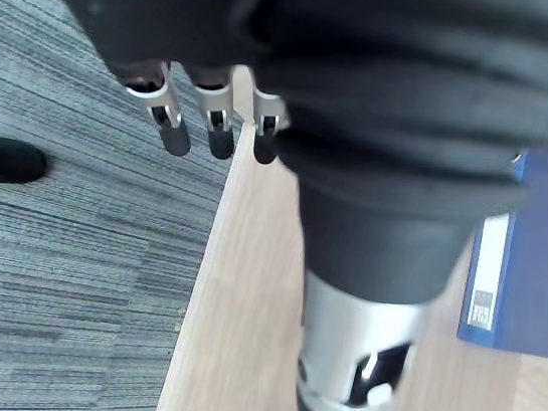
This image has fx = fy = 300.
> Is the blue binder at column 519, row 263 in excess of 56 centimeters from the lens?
No
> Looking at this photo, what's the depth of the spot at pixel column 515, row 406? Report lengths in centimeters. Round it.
44 centimeters
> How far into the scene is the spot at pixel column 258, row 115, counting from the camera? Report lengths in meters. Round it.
0.15 meters
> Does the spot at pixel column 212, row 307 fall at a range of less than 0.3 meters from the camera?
No
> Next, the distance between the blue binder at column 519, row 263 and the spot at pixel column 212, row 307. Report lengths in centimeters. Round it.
47 centimeters
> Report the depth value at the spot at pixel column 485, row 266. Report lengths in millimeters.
342 millimeters
